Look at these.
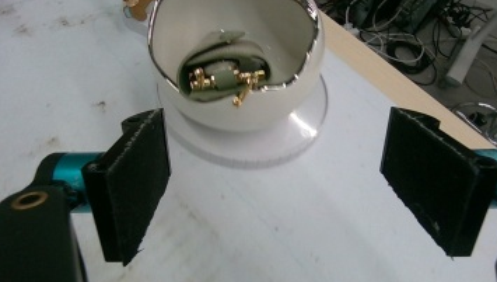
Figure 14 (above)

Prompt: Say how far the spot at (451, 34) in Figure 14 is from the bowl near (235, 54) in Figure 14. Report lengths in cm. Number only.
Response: 173.9

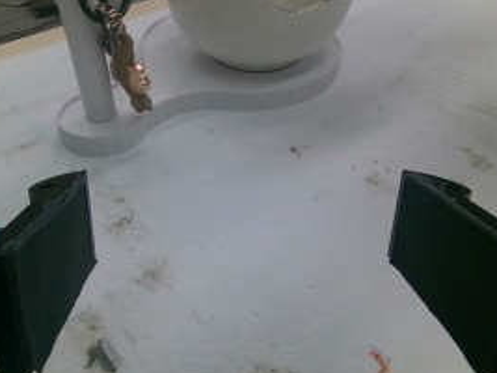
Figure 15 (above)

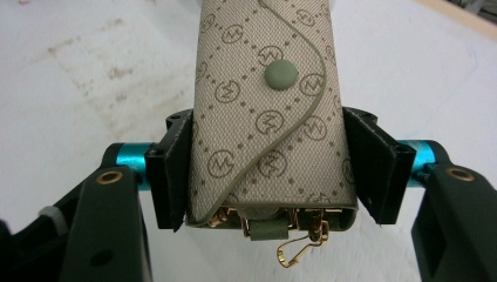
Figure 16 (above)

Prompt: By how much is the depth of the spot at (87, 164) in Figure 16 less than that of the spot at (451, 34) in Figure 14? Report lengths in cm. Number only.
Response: 133.4

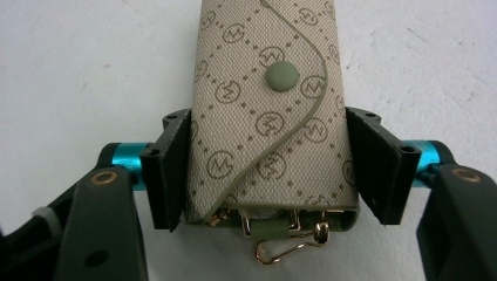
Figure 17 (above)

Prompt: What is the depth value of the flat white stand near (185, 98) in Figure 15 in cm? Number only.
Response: 28.6

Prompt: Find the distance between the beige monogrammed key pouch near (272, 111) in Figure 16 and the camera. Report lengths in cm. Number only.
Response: 9.2

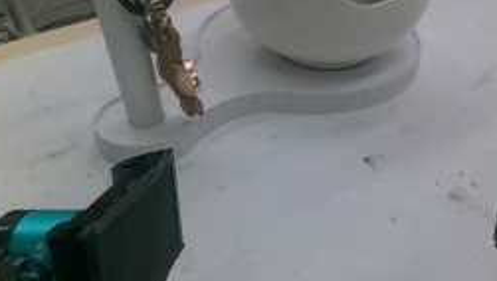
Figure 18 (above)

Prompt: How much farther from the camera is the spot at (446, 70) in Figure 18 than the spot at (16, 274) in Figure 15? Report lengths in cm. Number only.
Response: 25.0

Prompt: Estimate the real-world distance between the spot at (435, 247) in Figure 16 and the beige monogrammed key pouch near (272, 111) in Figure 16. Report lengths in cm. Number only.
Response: 6.2

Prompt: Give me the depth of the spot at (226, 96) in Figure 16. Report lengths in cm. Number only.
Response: 9.6

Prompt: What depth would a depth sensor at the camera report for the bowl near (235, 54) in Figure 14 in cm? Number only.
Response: 19.9

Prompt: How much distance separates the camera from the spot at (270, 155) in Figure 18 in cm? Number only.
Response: 24.7

